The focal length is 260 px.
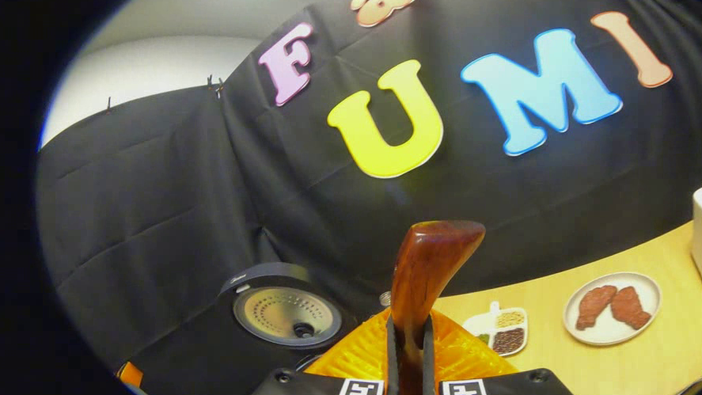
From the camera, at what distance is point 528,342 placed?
1.085 ft

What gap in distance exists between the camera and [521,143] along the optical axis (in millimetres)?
519

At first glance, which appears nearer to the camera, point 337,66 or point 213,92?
point 337,66

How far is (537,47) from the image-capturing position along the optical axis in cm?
41.7

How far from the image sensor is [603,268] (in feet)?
1.126

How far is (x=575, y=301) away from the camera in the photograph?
32.2cm

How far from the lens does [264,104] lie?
3.247 feet

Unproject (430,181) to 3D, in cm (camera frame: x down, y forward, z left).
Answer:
(-5.0, 67.8, -21.7)

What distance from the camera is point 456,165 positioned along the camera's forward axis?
62.9 centimetres

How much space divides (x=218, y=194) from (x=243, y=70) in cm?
71.3

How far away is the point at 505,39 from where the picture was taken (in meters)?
0.463

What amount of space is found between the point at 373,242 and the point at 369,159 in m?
0.302

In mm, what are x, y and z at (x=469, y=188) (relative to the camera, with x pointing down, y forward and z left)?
(-27, 623, -312)

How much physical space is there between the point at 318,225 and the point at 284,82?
65.3cm

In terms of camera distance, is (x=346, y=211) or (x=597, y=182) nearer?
(x=597, y=182)

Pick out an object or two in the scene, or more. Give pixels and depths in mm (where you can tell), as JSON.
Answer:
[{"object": "table", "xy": [663, 363]}, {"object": "round plate", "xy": [612, 336]}, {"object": "divided dish", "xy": [499, 329], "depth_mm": 411}]

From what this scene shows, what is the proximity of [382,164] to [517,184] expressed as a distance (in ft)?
1.246

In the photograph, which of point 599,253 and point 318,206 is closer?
point 599,253
